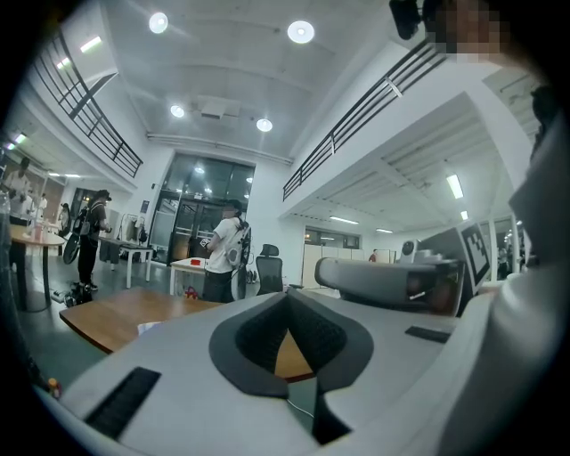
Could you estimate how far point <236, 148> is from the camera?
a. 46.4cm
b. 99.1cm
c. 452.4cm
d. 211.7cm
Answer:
c
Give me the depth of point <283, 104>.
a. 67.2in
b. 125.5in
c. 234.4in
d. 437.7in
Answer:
b
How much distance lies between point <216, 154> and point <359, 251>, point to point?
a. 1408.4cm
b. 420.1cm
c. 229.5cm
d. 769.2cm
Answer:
d
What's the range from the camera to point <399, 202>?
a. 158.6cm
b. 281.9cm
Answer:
b
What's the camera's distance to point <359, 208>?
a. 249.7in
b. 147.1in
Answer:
b
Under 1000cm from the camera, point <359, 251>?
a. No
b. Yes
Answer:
b
